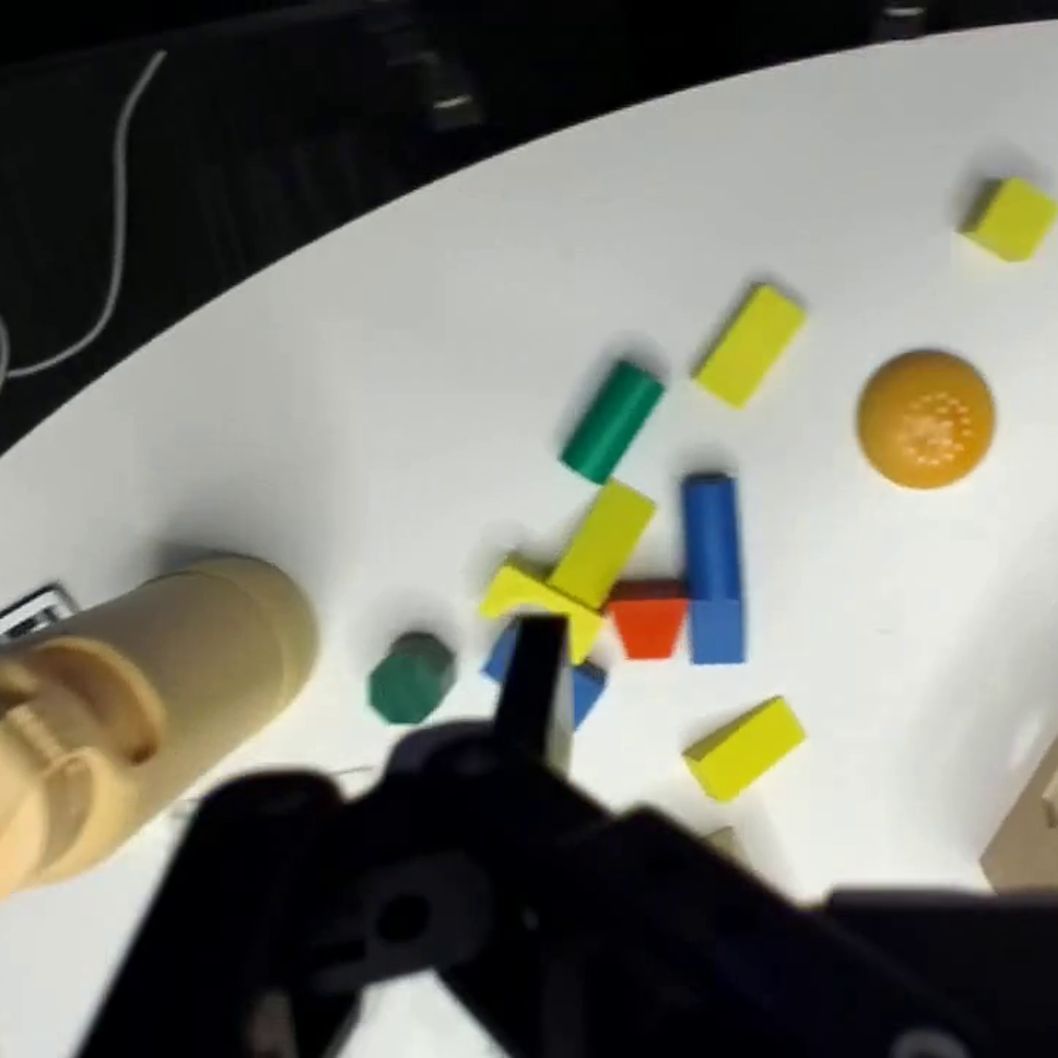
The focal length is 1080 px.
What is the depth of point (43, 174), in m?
1.350
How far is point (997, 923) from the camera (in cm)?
9.4
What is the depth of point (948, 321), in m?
0.550
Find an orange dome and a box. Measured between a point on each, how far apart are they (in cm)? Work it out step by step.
Orange dome: pixel (925, 419), depth ~ 54.4 cm
Box: pixel (1035, 853), depth ~ 55.3 cm
Gap in the image plane ~ 22.9 cm
Depth gap = 55.3 - 54.4 = 0.9 cm
Total distance = sqrt(gap in the image plane**2 + depth gap**2) = sqrt(22.9**2 + 0.9**2) = 22.9 cm
